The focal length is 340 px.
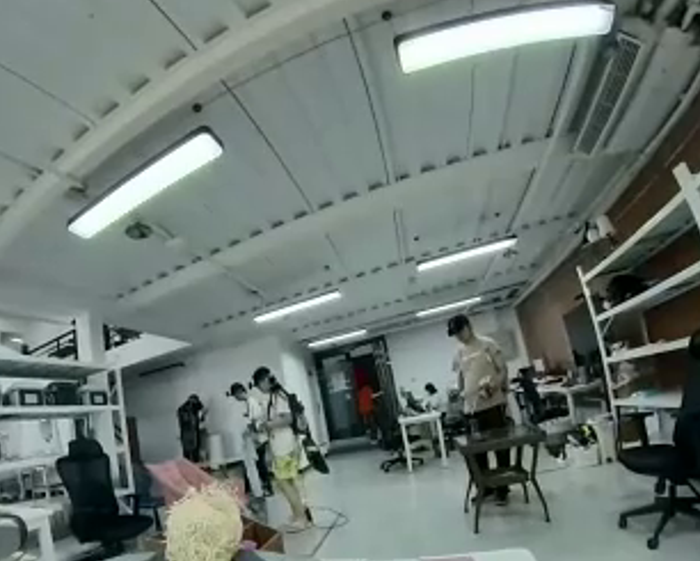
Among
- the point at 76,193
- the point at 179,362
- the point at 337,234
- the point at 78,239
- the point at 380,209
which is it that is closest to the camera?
the point at 76,193

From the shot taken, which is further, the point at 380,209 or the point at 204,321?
the point at 204,321

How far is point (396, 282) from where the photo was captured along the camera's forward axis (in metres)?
5.750

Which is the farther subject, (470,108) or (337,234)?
(337,234)

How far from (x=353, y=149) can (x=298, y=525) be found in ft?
10.729

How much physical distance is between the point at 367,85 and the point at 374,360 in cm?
423.7

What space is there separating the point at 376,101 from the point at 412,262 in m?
3.109

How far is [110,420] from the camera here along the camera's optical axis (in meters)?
2.773

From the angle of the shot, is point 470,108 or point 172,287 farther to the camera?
point 172,287

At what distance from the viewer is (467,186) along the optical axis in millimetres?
3837

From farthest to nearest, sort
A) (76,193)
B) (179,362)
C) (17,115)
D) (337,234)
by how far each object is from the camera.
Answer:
1. (179,362)
2. (337,234)
3. (76,193)
4. (17,115)

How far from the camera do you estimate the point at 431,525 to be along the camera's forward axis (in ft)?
8.136

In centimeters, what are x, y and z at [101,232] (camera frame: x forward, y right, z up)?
(258.5, -209.4, 55.3)

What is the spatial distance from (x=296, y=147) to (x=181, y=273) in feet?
6.530

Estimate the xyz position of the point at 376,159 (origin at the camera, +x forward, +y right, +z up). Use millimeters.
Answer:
(3072, 244, 998)

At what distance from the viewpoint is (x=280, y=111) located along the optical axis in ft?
7.490

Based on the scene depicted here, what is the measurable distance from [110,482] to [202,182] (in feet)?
8.484

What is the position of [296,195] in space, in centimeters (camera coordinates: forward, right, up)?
(318.8, -44.7, 76.0)

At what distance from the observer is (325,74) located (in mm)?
2148

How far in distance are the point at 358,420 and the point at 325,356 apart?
117.0 cm

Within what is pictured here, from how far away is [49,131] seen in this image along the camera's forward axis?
157.4cm

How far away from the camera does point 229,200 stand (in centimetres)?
292.3

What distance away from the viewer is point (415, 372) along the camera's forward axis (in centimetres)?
582.1
